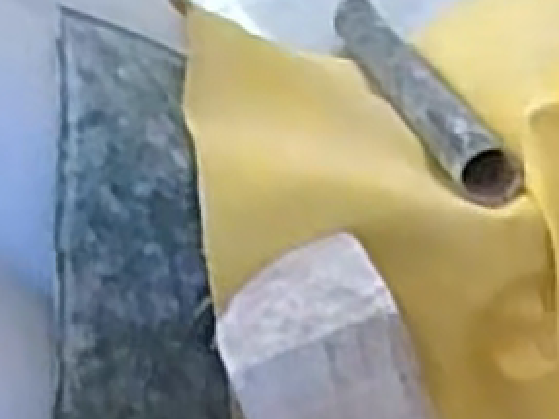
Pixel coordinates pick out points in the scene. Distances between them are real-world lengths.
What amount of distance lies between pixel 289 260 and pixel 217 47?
0.102 m

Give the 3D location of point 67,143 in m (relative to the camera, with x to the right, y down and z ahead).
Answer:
(-0.074, -0.023, 0.512)

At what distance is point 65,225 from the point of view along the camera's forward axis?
510 millimetres

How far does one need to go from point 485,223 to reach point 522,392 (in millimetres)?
85

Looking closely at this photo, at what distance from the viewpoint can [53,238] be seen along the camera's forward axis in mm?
512

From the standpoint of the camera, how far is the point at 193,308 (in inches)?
21.67

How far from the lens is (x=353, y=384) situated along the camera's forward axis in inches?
19.75

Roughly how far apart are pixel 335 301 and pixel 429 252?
0.066 metres

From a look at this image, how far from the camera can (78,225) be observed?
0.514 m

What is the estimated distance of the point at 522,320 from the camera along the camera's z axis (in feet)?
1.893

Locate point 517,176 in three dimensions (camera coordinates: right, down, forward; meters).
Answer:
(0.099, -0.014, 0.585)

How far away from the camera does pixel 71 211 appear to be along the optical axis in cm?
51.1

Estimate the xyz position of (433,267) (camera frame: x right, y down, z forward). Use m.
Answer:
(0.061, 0.023, 0.559)

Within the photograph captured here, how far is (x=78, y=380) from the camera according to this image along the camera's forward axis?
511 millimetres

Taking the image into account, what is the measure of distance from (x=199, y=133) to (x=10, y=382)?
0.116m

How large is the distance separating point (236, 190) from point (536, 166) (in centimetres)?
12.7

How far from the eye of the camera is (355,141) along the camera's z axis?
58.4 centimetres
